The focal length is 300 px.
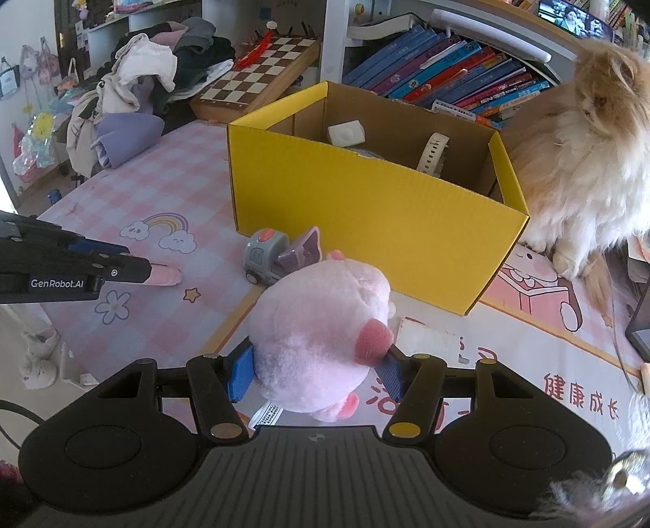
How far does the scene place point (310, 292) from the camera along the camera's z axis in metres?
0.125

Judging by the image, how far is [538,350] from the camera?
229 mm

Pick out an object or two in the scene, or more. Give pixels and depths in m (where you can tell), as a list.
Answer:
- pink plush pig (321,341): 0.115 m
- white watch (433,152): 0.314 m
- small white case (345,132): 0.338 m
- fluffy orange cat (585,154)

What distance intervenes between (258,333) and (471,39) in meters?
0.635

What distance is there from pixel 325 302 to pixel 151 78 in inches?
22.69

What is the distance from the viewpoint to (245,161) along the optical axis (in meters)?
0.234

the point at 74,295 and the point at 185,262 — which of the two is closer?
the point at 74,295

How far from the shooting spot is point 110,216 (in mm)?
311

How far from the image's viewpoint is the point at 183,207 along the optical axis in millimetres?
328

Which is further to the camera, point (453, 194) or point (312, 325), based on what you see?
point (453, 194)

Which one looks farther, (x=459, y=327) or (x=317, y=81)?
(x=317, y=81)

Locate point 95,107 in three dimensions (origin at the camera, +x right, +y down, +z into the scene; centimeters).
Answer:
(-47.2, -35.4, 45.6)

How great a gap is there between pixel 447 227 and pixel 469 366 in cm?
11.7

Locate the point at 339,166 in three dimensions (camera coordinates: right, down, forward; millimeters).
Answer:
(17, -72, 202)

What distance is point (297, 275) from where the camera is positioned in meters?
0.136

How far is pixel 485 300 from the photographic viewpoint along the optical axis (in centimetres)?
26.8

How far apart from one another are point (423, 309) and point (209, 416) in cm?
22.8

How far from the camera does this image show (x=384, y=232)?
22.4 centimetres
